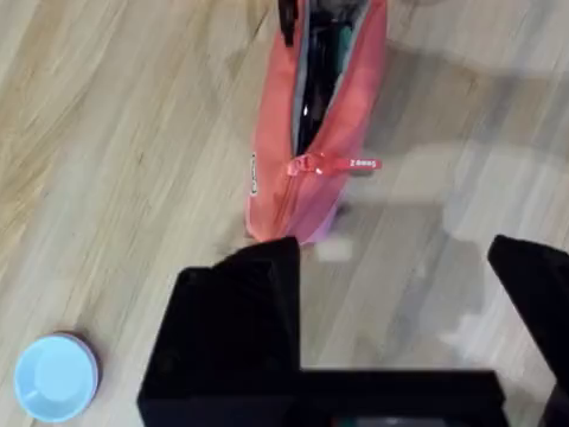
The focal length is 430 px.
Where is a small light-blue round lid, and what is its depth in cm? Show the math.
Position in the image: (56, 378)
Edges: (13, 377), (100, 377)
Size in pixels = 100 − 13 = 87 px
Real size ≈ 8.6 cm
Distance from the camera = focal length × real size ÷ size in pixels = 430 × 8.6 ÷ 87 = 42.5 cm
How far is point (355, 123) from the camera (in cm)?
33.5
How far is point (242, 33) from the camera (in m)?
0.426
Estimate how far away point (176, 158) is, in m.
0.425
